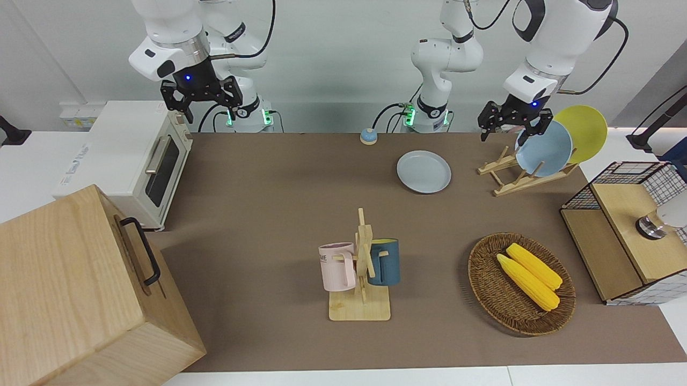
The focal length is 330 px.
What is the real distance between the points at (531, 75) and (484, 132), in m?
0.180
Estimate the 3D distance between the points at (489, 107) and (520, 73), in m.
0.108
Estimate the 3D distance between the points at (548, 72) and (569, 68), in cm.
3.6
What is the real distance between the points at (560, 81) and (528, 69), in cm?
6.2
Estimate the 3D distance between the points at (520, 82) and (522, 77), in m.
0.013
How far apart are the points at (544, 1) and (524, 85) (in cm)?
14.9
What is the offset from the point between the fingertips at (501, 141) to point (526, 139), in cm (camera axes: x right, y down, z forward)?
4.8, 0.0, -2.7
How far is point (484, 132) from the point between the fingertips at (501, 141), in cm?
5.8
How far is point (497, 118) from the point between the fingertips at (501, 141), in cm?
7.0
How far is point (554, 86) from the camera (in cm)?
64.2
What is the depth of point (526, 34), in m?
0.636
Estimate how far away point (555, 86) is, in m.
0.642
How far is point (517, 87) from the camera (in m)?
0.636
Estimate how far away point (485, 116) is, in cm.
75.5
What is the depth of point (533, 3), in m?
0.615
